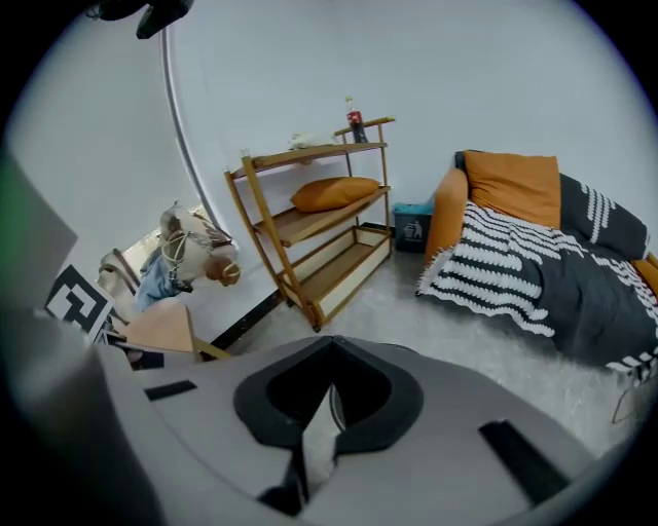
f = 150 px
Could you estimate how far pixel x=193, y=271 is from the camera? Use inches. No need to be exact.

The depth is 16 in.

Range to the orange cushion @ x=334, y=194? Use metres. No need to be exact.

0.61 m.

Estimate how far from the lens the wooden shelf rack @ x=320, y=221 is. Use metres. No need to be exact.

0.48 m or so.

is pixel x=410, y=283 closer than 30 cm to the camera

no

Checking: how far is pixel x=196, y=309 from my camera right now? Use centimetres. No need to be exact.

51 cm, roughly.

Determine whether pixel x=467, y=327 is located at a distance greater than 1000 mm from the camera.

no

